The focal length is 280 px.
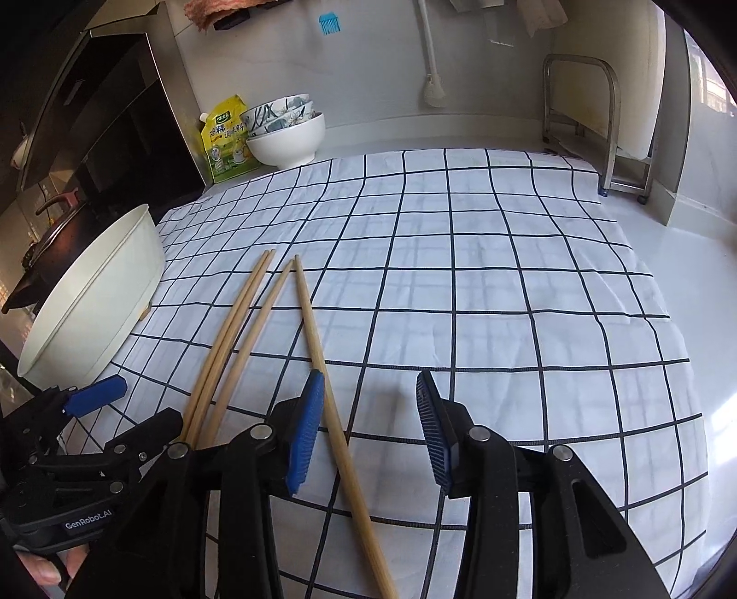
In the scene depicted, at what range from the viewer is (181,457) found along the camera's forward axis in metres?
0.061

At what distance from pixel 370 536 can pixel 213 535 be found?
0.082m

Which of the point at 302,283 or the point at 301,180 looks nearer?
the point at 302,283

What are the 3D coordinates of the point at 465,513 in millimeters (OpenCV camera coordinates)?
(40, 82, 92)

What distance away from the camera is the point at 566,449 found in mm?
63

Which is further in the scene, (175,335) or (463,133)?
(463,133)

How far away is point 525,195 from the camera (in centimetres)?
23.7

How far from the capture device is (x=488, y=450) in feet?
0.224

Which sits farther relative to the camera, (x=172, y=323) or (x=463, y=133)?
(x=463, y=133)

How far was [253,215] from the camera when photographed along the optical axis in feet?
1.023

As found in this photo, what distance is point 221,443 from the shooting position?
0.133 meters

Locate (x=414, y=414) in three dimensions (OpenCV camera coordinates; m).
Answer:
(0.021, 0.048, 0.129)

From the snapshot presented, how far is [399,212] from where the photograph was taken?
0.817 feet

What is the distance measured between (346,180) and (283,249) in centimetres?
12.8

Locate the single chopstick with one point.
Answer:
(323,369)

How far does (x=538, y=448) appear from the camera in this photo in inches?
4.00

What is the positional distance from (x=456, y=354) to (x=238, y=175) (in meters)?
0.563

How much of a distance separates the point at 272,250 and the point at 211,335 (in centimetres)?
9.3
